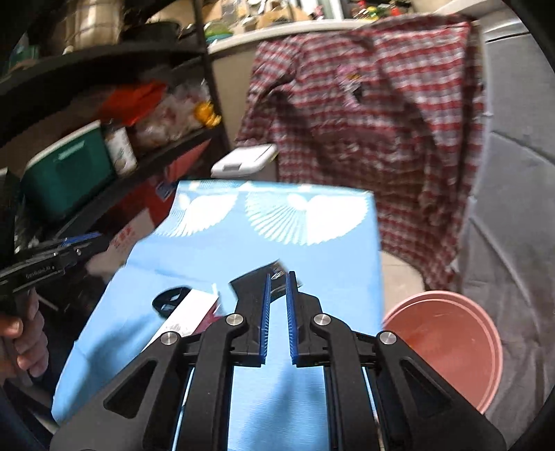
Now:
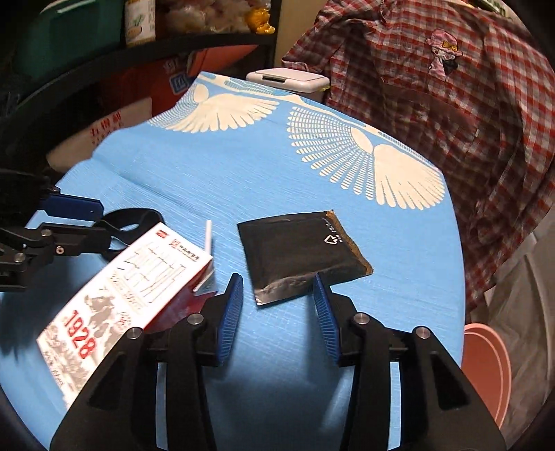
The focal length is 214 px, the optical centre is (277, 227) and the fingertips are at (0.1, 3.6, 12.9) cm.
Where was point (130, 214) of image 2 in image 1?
[173, 291]
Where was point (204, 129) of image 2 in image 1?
[194, 231]
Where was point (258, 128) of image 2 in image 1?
[228, 219]
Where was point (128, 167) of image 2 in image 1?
[155, 265]
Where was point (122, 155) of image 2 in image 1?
[147, 258]
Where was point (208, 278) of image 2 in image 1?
[219, 307]
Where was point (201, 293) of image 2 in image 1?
[217, 315]
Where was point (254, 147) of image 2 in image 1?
[228, 234]
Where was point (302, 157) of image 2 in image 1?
[258, 232]
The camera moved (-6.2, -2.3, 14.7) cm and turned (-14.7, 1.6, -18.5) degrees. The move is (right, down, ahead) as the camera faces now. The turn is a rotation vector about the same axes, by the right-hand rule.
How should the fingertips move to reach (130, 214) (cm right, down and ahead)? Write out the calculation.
Match in image 1: (173, 291)
Lens distortion: too large to triangulate
Estimated depth: about 14.0 cm
Right of the camera: about -11.6 cm
Down from the camera: about -1.0 cm
From the fingertips = (right, down, depth) - fingertips = (-11.6, -1.0, 14.0) - (0.1, 3.6, 12.9) = (-11.7, -4.6, 1.1) cm
Between the fingers? no
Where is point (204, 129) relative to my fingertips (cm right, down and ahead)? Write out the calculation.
Match in image 1: (194, 231)
Lens distortion: too large to triangulate
Estimated depth: about 26.4 cm
Right of the camera: about -10.2 cm
Down from the camera: about -13.8 cm
From the fingertips = (right, down, depth) - fingertips = (-10.2, -13.8, 26.4) - (0.1, 3.6, 12.9) = (-10.3, -17.4, 13.5) cm
Between the fingers? no
